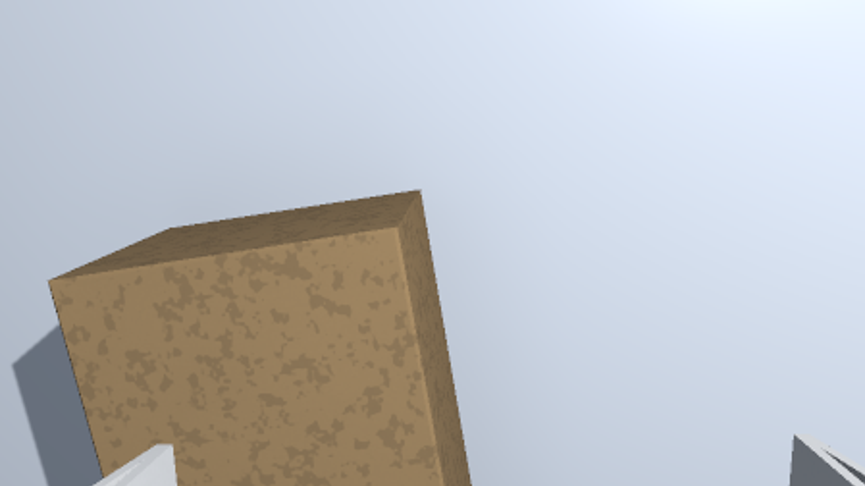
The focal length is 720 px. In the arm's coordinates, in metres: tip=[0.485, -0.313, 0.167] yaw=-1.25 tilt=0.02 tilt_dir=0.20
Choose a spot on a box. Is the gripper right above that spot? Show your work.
Box: at (286, 404)
Spot straight below the gripper: (482, 287)
Gap right in the picture ≈ -0.044 m
Gap up in the picture ≈ -0.010 m
Picture right, in the arm's axes = (cos(yaw), sin(yaw)) = (cos(-1.25), sin(-1.25)) = (0.315, -0.949)
Picture up, in the arm's axes = (-sin(yaw), cos(yaw)) = (0.949, 0.315)
Move = gap right × picture right + gap up × picture up = -0.044 × (0.315, -0.949) + (-0.010) × (0.949, 0.315) = (-0.023, 0.039) m
Target = tip + move = (0.485, -0.313) + (-0.023, 0.039) = (0.462, -0.274) m
Distance to move = √((-0.023)² + 0.039²) = 0.045 m
Lined up (within 0.02 m)? 0.045 ≥ 0.02, so no
